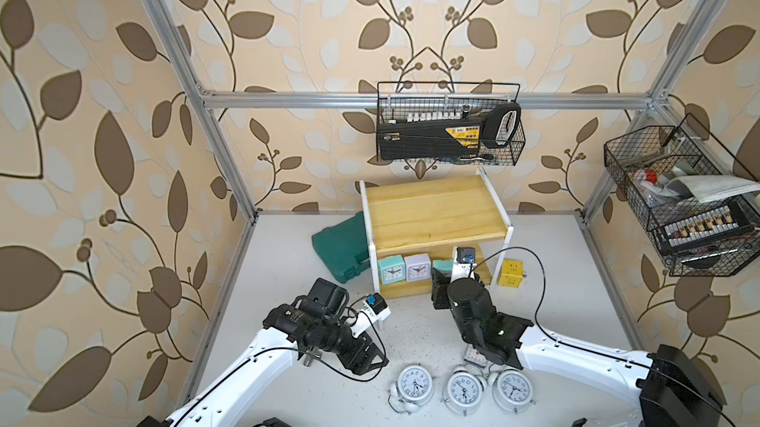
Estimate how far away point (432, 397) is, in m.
0.846
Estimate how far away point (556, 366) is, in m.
0.534
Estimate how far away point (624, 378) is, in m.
0.457
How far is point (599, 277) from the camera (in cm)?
107.0
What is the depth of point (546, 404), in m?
0.817
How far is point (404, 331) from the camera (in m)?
0.954
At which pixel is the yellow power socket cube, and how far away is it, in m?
(512, 274), 1.002 m
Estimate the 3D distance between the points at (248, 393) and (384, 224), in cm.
40.7
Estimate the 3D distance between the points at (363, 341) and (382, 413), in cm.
26.2
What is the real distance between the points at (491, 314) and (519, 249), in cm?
13.9
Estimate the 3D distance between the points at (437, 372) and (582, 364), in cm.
43.9
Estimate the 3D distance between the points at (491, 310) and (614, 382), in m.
0.209
